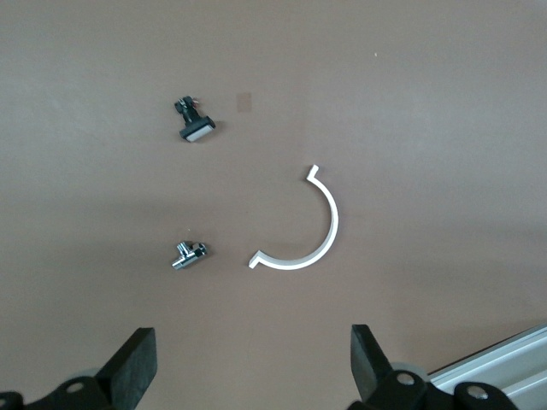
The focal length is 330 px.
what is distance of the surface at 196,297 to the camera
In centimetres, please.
56.0 cm
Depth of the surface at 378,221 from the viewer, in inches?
21.3 in
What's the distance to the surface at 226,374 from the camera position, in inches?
22.9 in
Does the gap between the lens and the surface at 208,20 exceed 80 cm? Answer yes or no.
no
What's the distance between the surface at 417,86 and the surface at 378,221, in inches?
8.6 in
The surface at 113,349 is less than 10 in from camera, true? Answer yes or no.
no
